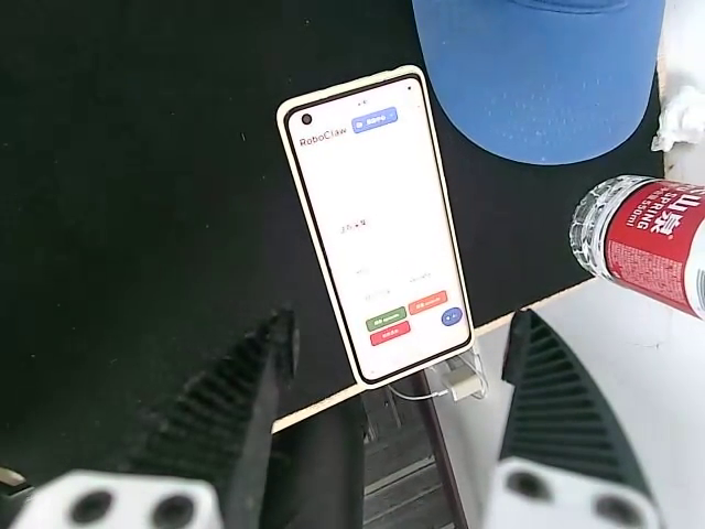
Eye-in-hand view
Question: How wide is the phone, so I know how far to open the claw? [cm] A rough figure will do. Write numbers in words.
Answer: Eight centimetres

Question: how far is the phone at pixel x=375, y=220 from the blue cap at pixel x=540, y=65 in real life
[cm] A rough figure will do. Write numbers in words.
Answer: Eleven centimetres

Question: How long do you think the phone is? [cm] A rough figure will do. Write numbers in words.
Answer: Seventeen centimetres

